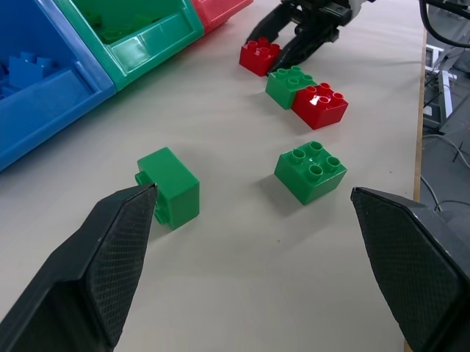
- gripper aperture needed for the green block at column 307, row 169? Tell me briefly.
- Roughly 1.4 inches.
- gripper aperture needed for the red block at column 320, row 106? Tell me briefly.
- Roughly 1.6 inches.
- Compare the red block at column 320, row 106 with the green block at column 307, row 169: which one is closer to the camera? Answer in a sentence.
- Pretty sure it's the green block.
